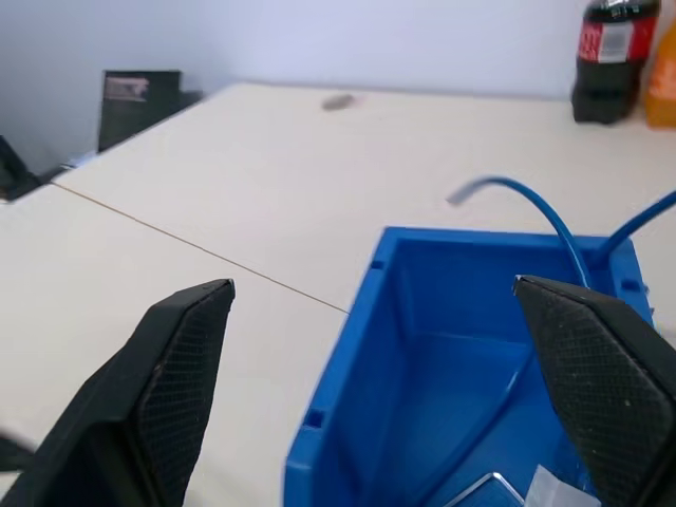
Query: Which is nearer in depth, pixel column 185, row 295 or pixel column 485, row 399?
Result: pixel column 185, row 295
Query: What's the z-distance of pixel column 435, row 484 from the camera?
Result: about 217 millimeters
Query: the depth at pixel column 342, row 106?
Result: about 655 millimeters
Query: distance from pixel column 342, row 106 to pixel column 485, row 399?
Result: about 525 millimeters
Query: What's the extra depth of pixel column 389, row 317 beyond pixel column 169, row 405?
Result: about 172 millimeters
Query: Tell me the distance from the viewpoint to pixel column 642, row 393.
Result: about 61 millimeters
